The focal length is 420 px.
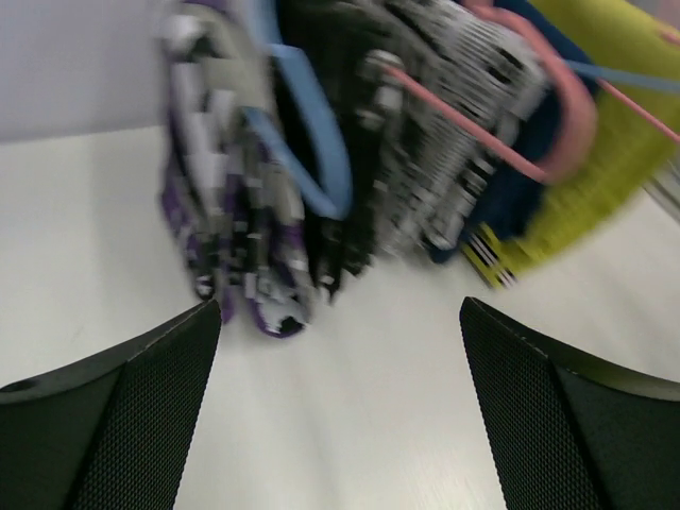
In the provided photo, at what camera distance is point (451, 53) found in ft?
1.101

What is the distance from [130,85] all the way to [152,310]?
351 mm

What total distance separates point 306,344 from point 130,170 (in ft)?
1.189

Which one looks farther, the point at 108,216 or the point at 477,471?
the point at 108,216

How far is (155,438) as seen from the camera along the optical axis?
0.099 meters

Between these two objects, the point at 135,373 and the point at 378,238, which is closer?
the point at 135,373

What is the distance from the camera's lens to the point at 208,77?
24.8 cm

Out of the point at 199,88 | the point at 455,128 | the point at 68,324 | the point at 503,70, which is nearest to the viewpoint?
the point at 199,88

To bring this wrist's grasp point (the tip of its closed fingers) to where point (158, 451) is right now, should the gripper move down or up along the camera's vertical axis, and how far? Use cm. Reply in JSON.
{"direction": "down", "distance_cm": 3.0}

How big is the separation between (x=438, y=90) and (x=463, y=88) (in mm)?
33

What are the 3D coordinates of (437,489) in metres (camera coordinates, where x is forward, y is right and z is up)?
(0.389, 0.094, -0.222)

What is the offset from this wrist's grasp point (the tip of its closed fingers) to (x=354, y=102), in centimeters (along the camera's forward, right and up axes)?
(13.4, 1.3, 12.3)

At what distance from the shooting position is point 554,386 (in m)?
0.084

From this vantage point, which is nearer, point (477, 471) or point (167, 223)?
point (477, 471)

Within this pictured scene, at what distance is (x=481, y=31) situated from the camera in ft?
1.031

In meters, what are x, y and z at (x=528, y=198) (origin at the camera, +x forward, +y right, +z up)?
(0.394, 0.183, 0.055)

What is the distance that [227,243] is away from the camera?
316 mm

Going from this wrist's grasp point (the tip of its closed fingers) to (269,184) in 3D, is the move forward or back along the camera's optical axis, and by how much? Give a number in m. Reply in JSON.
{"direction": "forward", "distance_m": 0.139}

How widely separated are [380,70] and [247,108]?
93mm

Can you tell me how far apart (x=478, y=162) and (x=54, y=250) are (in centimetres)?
49.1

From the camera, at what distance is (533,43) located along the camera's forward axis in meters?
0.290

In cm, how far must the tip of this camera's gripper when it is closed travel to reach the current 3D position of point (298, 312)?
30.2

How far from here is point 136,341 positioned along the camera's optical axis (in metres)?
0.105

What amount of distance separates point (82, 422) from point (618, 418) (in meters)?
0.089

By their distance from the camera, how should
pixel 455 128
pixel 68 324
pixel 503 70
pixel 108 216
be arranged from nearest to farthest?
pixel 503 70 < pixel 455 128 < pixel 68 324 < pixel 108 216

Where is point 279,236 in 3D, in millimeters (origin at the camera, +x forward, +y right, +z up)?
(339, -48, 16)

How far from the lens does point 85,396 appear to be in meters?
0.072
